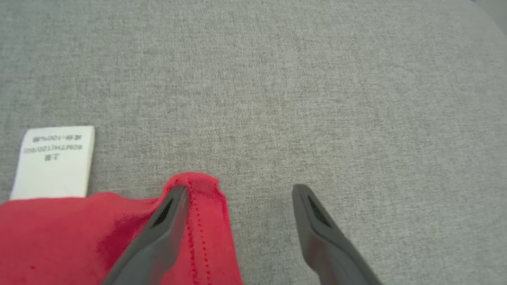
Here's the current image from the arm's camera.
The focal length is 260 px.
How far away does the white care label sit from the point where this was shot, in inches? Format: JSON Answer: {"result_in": 3.9}
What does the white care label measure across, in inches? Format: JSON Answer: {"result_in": 1.1}
